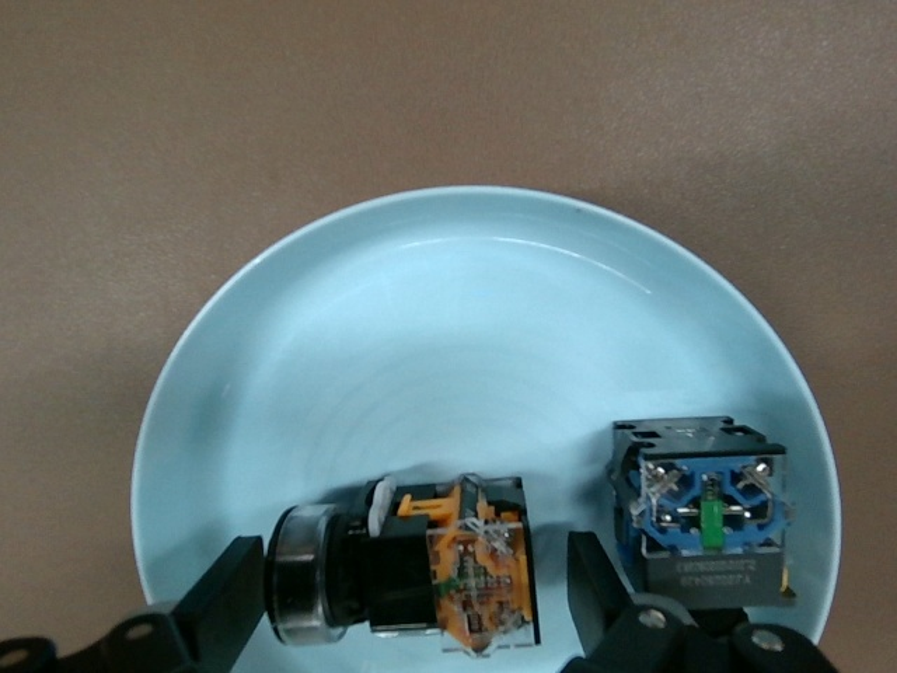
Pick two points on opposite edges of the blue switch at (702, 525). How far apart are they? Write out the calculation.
Real span ≈ 4.5 cm
Endpoints: (697, 418), (706, 607)
Span in pixels = sqrt((706 - 697)^2 + (607 - 418)^2) = 189 px
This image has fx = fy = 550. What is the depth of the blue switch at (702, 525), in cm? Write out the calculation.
Distance = focal length * real span / span in pixels = 550 * 4.5 / 189 = 13.1 cm
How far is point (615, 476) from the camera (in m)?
0.142
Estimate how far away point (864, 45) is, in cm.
13.1
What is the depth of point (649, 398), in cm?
14.7
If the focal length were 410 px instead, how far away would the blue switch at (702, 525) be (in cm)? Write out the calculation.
Distance = focal length * real span / span in pixels = 410 * 4.5 / 189 = 9.8 cm
